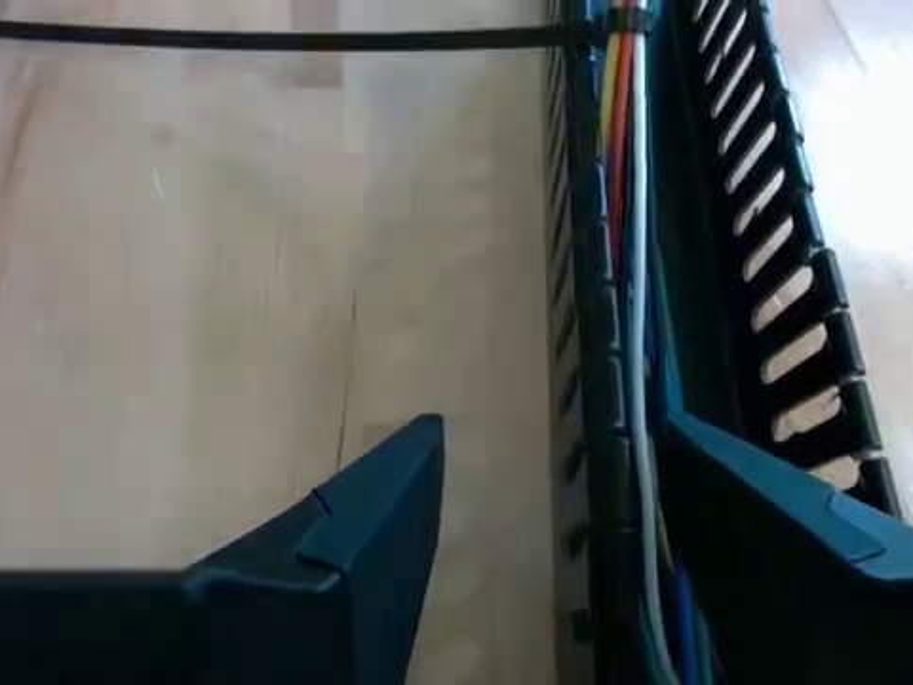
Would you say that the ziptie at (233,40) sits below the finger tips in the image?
No

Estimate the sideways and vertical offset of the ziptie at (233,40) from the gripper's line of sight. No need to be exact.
Left: 96 millimeters, up: 76 millimeters

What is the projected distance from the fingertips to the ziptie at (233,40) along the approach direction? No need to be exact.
110 millimeters

